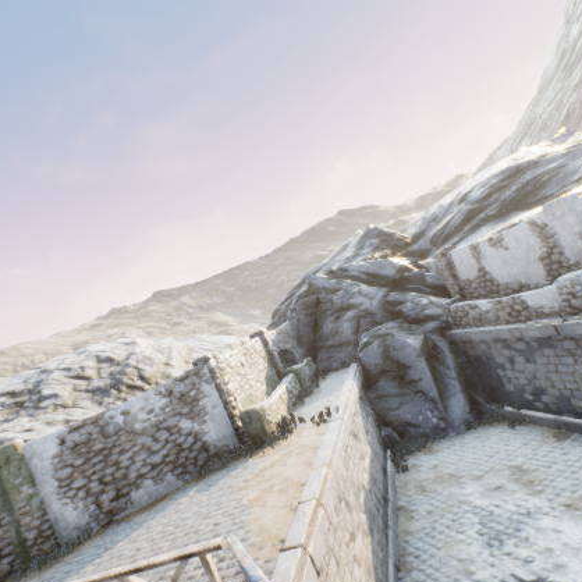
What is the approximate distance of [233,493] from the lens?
10.3 metres

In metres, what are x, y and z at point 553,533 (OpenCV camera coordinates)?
(5.61, 5.25, 9.83)

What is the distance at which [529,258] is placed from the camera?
49.0 feet

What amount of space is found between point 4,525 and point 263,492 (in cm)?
731

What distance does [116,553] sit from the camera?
9.64m

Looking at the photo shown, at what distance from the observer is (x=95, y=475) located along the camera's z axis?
39.8 ft

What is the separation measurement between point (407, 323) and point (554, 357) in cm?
669

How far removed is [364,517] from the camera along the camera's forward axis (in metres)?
10.3

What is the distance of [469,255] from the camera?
17.6 metres

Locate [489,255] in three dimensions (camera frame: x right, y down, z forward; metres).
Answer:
(7.12, -1.24, 16.62)

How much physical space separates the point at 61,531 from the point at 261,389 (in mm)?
7974

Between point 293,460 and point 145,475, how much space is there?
472 centimetres

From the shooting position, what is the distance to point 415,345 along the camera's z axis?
18437mm

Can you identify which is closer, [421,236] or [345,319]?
[345,319]

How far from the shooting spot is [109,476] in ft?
40.1

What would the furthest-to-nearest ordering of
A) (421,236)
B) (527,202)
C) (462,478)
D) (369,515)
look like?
(421,236) → (527,202) → (462,478) → (369,515)

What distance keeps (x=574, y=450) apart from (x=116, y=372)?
18229 mm

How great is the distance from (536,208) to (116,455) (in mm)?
22542

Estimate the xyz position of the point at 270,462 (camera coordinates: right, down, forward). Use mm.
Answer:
(-551, 4487, 11446)

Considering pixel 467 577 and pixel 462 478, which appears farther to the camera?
pixel 462 478

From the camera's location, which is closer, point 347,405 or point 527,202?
point 347,405

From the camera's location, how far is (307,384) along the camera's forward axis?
19561mm

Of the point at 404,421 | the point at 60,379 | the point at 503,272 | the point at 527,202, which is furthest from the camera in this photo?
the point at 527,202
